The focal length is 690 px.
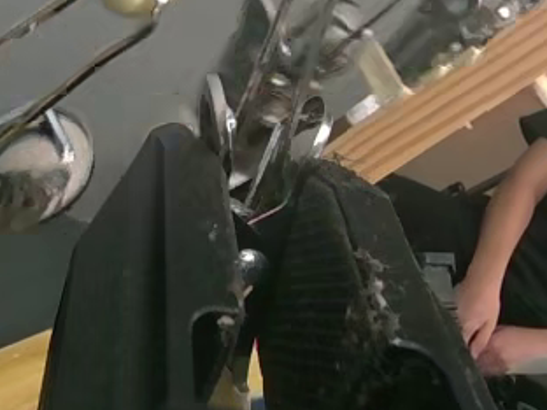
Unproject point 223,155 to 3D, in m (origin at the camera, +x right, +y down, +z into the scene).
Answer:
(-0.006, -0.006, 0.087)

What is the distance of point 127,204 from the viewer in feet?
0.24

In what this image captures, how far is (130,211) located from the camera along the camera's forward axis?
0.07 metres

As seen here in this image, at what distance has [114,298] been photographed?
0.06m

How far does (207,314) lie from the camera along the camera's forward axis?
0.208 ft

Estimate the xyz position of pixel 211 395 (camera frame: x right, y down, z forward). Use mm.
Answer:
(-6, 17, 66)

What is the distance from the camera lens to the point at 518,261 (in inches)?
50.71

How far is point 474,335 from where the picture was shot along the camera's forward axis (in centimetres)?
124.9

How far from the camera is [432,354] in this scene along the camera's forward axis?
0.07m

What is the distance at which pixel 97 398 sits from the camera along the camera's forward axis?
0.206ft

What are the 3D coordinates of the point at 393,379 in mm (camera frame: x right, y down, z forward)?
(11, 16, 68)

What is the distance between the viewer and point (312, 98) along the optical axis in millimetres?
97
